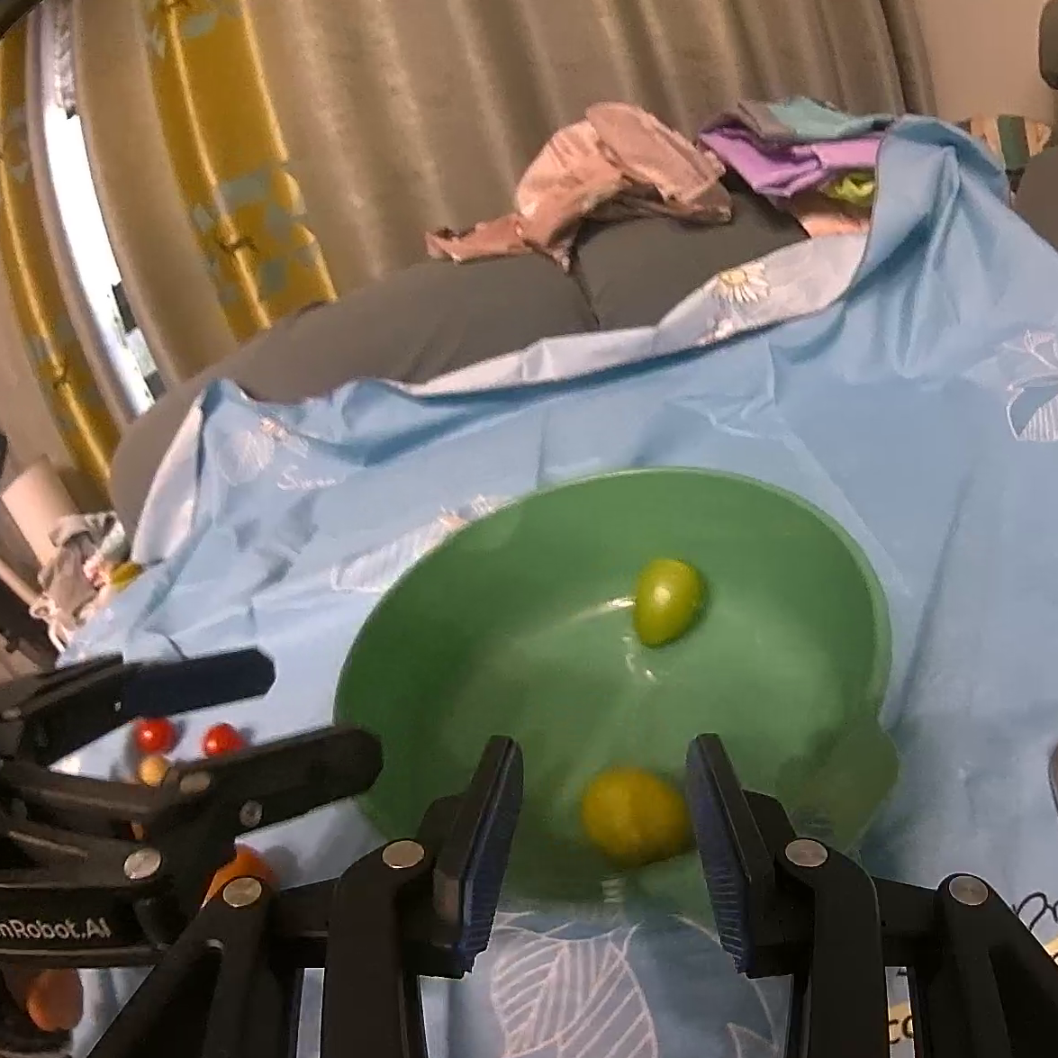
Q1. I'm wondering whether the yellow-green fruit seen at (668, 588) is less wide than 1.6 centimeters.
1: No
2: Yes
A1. 1

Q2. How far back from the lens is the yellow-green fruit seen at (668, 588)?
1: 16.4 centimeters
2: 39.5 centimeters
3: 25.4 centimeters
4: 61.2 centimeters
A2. 3

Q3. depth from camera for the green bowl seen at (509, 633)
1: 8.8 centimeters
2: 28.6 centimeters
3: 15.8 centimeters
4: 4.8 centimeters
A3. 2

